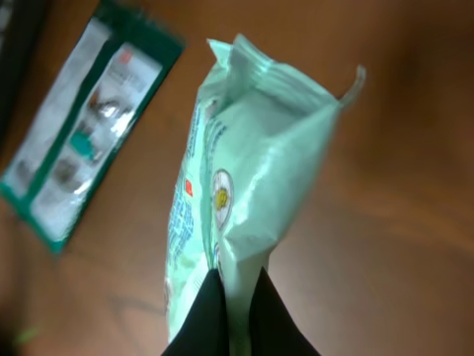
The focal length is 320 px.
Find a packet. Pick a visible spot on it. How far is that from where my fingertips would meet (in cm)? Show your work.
Where the fingertips would meet: pixel (229, 294), depth ≈ 9.5 cm
Packet: pixel (124, 54), depth ≈ 36.6 cm
Forward = object depth - fingertip depth = 36.6 - 9.5 = 27.1 cm
Right of the fingertips ≈ -12.1 cm
Down from the fingertips ≈ -17.5 cm
Straight-line distance = √(forward² + right² + down²) = √(27.1² + (-12.1)² + (-17.5)²) = 34.5 cm
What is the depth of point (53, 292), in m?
0.41
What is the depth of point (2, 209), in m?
0.45
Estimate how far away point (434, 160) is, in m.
0.27
